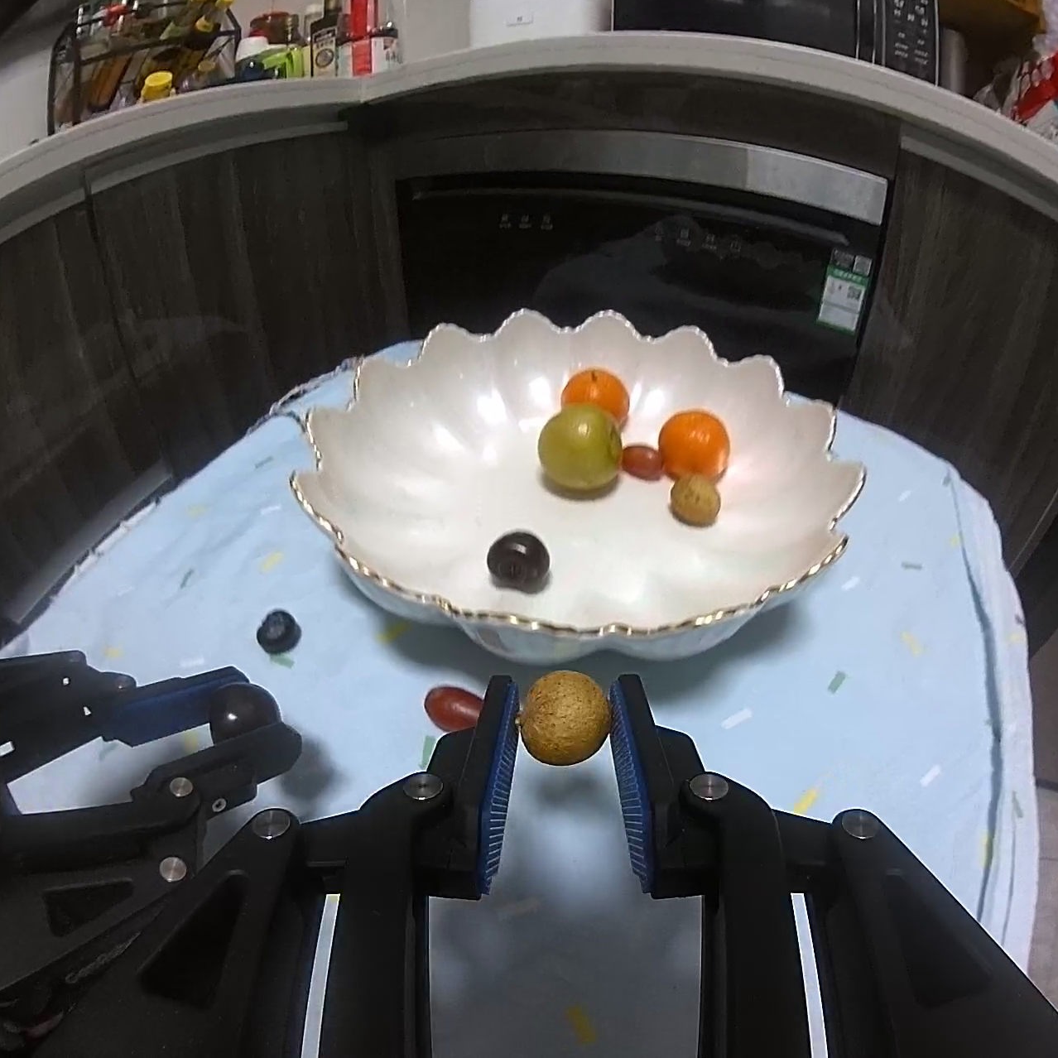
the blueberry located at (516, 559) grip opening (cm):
2.9
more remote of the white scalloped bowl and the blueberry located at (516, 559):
white scalloped bowl
